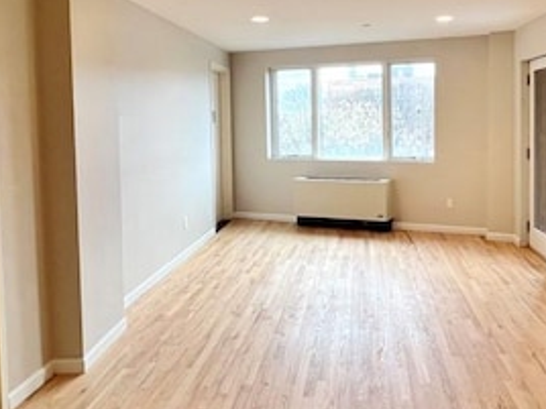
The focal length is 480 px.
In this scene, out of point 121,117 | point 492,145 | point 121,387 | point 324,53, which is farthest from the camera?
point 324,53

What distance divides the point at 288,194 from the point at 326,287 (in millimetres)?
2787

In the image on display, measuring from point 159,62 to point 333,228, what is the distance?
298 centimetres

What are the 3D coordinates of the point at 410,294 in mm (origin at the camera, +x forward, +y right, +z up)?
(3919, 1167, -720)

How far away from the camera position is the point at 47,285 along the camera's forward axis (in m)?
3.11

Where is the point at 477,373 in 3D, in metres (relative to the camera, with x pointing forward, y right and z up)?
(2.61, 1.16, -0.93)

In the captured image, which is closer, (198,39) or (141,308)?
(141,308)

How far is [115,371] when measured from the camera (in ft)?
10.3

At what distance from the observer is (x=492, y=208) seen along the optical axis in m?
5.32

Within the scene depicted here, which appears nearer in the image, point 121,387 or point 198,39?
point 121,387

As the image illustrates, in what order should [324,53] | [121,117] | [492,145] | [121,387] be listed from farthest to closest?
[324,53]
[492,145]
[121,117]
[121,387]

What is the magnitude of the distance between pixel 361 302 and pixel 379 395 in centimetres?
135

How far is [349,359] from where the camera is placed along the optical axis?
9.70ft

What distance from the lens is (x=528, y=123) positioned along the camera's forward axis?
4.77 meters

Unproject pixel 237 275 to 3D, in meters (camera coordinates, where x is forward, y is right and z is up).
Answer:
(4.78, -0.25, -0.62)

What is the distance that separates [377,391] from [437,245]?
3109mm

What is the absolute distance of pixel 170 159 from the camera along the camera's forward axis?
5.05 m

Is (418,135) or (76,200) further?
(418,135)

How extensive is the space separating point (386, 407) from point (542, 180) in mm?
3374

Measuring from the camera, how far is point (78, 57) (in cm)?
297

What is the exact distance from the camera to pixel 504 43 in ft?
16.0

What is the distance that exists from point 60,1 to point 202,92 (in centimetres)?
304

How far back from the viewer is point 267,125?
6.83m
